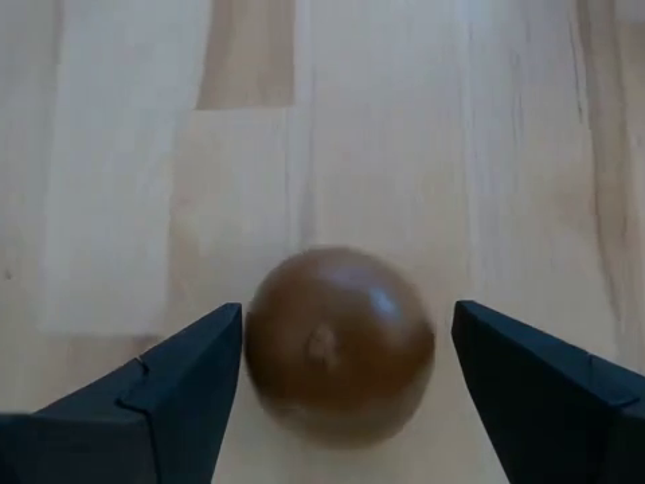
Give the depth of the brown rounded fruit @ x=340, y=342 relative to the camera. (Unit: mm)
85mm
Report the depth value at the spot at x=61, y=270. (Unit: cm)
13.3cm
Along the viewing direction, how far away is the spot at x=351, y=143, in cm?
12.8cm
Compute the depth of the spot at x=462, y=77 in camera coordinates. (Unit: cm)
12.7cm
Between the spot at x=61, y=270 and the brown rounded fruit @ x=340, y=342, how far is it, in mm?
98mm
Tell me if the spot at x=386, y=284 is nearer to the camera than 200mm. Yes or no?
yes
